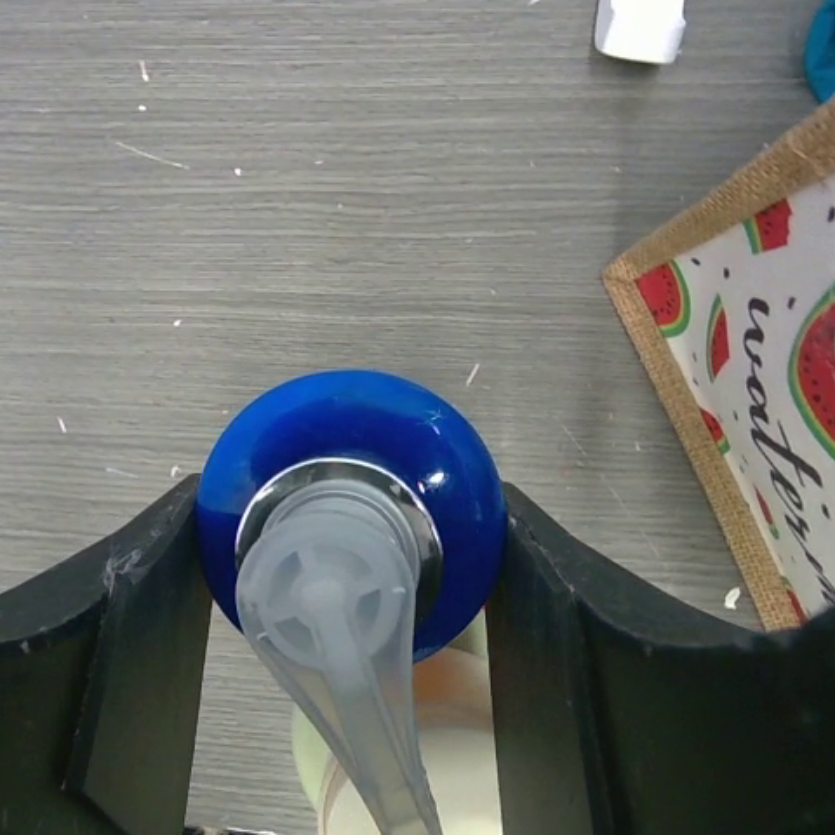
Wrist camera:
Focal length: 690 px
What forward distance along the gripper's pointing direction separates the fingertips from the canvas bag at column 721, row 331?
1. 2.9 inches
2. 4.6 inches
1.
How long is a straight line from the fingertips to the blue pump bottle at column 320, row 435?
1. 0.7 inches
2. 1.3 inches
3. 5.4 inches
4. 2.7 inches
2.
